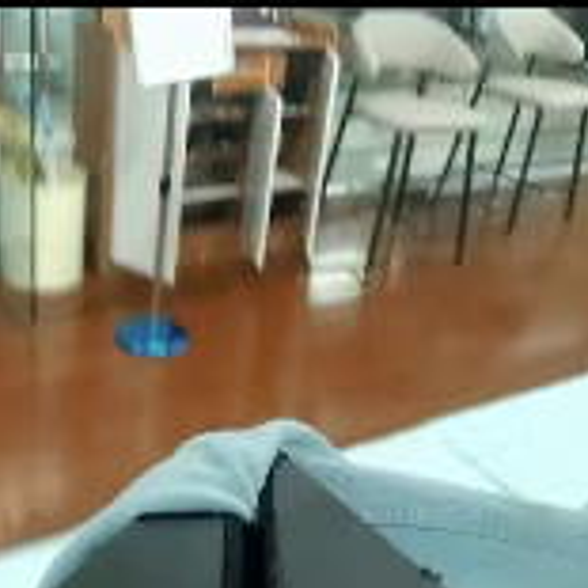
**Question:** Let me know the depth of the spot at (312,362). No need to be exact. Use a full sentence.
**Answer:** The estimated depth of the spot at (312,362) from the camera is 8 feet.

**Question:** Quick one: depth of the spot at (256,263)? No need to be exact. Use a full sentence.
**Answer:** The distance between the camera and the spot at (256,263) comes out to 9 feet.

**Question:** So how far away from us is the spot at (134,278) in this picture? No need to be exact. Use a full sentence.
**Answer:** From where the picture was taken, the spot at (134,278) is about 9 feet away.

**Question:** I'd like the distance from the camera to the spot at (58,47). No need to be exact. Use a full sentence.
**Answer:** The camera is separated from the spot at (58,47) by 8 feet.

